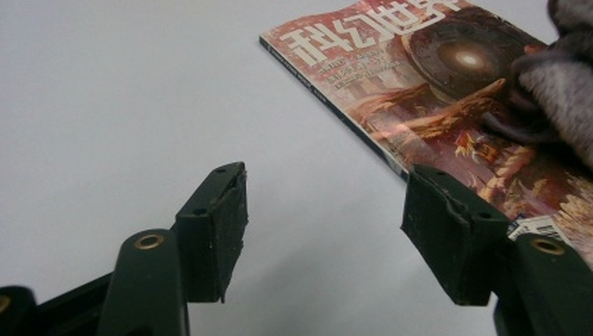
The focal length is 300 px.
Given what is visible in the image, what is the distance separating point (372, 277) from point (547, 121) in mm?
150

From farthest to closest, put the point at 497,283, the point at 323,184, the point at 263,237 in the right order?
1. the point at 323,184
2. the point at 263,237
3. the point at 497,283

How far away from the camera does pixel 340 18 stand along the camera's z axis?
24.3cm

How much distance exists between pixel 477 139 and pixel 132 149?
19.0 cm

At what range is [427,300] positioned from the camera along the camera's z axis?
0.123 meters

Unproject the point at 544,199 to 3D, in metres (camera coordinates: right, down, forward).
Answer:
(0.124, 0.015, 0.150)

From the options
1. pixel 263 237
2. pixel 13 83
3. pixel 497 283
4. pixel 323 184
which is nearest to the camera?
pixel 497 283

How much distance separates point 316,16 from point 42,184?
0.212 m

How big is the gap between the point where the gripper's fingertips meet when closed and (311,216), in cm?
3.2

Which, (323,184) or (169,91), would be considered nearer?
(323,184)

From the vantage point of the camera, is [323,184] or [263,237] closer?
[263,237]

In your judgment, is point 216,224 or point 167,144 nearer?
point 216,224

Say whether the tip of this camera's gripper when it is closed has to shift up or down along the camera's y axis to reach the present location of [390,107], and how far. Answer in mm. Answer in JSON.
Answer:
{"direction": "up", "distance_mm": 44}

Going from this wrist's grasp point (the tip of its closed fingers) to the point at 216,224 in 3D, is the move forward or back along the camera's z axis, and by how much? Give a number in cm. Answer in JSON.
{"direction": "back", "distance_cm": 4.1}

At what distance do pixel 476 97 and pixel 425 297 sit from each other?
0.139 meters

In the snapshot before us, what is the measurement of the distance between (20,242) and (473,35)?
1.026 feet

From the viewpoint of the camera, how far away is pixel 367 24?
241 millimetres

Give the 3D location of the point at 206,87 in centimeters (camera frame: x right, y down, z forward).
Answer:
(-5.7, -5.1, 19.1)

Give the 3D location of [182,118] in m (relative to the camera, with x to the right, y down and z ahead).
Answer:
(-0.065, -0.029, 0.173)

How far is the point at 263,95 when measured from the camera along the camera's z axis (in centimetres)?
19.1

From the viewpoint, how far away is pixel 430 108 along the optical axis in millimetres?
186

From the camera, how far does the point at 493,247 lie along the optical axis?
69 millimetres

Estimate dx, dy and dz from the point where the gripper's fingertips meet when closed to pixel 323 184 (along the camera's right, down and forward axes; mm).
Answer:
(4, 0, 40)

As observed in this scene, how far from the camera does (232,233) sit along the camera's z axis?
0.085m

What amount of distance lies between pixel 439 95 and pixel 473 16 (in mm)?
118

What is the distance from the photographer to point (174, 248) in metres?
0.064

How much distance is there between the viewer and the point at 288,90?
19.7 centimetres
